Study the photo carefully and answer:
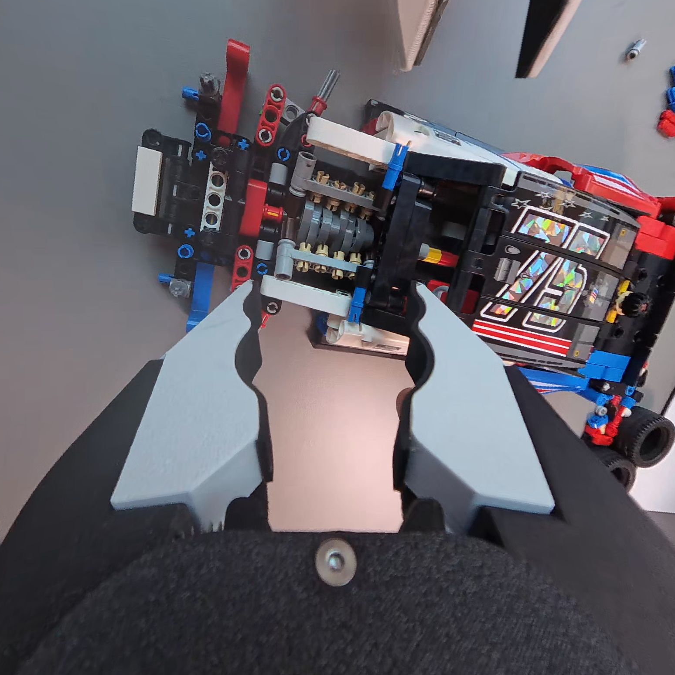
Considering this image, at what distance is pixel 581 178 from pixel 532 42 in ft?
0.24

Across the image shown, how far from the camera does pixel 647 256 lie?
181mm

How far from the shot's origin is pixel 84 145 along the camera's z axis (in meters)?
0.14

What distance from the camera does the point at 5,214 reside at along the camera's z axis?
5.66 inches

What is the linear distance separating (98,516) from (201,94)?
13.8 cm

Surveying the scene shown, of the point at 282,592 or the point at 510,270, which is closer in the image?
the point at 282,592

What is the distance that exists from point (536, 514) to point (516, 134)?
0.675ft

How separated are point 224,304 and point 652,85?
0.930 ft

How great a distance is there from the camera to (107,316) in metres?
0.17

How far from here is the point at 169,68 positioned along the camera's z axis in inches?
5.57

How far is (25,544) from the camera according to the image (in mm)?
57

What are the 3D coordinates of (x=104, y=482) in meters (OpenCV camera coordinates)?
(-0.042, 0.026, 0.065)

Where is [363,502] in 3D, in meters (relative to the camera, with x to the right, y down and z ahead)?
(0.018, 0.110, 0.245)

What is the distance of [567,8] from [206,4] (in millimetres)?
136

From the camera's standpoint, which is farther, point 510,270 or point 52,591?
point 510,270

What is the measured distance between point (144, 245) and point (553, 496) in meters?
0.18

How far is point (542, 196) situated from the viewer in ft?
0.42

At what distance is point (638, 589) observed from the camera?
0.173 feet

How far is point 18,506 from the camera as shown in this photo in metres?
0.18

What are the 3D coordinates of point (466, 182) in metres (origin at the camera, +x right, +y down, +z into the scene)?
(0.049, -0.060, 0.130)
